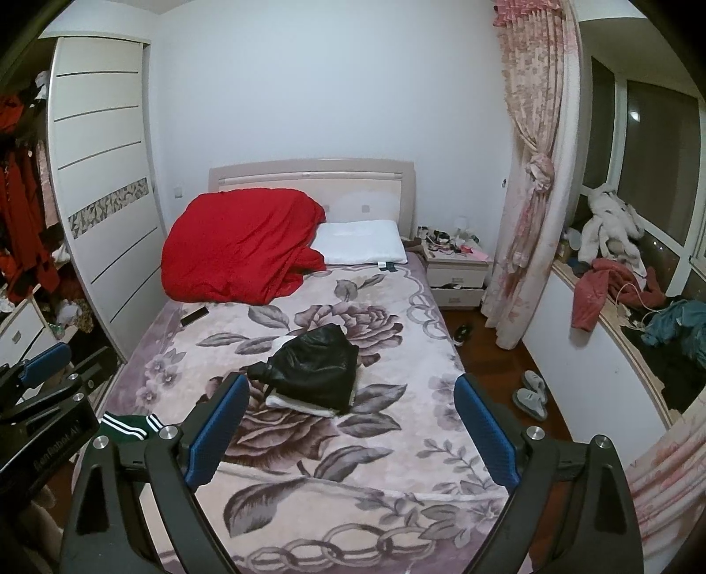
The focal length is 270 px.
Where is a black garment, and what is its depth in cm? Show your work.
Pixel: (316, 364)
Endpoints: (289, 340), (335, 416)
Size in pixels = √((335 − 289)² + (416 − 340)²) = 89 px
True size ≈ 28.6 cm
Distance = focal length × true size ÷ size in pixels = 270 × 28.6 ÷ 89 = 86.8 cm
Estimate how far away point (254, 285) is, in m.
1.25
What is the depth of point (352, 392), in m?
0.88
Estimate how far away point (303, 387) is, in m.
0.76
